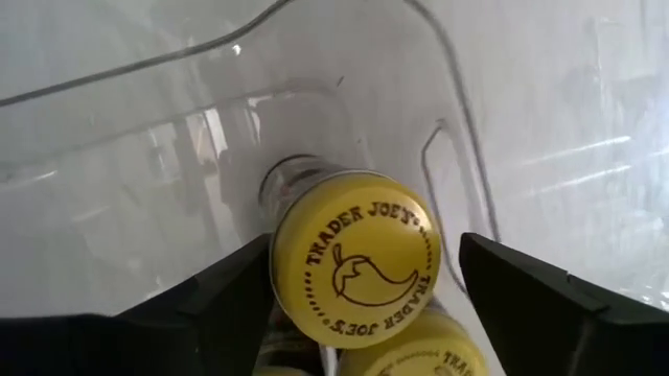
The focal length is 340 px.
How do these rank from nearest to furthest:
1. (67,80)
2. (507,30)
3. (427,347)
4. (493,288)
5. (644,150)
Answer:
(493,288)
(427,347)
(67,80)
(507,30)
(644,150)

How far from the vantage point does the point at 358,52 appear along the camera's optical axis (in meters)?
0.203

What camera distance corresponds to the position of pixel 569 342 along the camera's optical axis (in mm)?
62

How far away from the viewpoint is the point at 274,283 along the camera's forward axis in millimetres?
95

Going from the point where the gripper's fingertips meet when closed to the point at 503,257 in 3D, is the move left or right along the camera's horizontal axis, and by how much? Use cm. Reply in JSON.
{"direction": "right", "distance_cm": 3.1}

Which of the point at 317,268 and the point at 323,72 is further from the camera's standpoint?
the point at 323,72

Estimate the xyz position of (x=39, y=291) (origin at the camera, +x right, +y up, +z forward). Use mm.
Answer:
(-181, -62, 204)

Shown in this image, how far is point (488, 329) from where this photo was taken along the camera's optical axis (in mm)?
90

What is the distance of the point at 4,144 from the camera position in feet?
0.617

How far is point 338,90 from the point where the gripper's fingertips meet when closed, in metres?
0.124

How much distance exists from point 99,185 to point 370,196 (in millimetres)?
181

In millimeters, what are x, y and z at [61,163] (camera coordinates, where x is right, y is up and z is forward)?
(-159, 15, 193)

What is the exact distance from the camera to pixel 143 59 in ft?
0.620

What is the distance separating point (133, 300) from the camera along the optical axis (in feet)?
0.696

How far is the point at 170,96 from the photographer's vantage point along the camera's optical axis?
19.4cm

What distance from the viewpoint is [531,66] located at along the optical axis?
0.218m

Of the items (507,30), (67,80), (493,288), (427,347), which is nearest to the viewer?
(493,288)

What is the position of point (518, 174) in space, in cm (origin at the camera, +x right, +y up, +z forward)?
(12.3, 1.0, 23.0)

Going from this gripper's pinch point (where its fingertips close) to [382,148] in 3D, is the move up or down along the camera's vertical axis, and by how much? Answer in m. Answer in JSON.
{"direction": "up", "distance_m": 0.044}

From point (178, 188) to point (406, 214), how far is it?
158 millimetres

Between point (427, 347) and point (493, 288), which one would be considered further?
point (427, 347)

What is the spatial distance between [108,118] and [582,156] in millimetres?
304

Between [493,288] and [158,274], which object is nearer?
[493,288]

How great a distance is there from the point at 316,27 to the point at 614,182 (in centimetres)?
23.2

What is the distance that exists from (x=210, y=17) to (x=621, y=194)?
0.980 feet

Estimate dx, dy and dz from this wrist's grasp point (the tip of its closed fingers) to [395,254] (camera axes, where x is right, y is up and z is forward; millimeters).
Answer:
(6, 0, -14)
